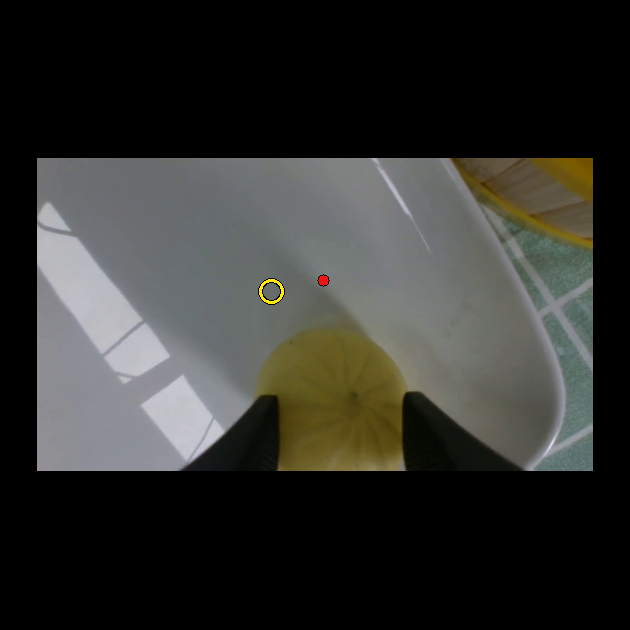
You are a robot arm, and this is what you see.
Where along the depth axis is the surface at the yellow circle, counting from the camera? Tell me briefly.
15.7 centimetres or so.

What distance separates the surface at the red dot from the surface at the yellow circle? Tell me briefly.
Best guess: 2.1 centimetres.

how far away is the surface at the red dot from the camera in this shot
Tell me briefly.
Somewhere near 15.4 centimetres.

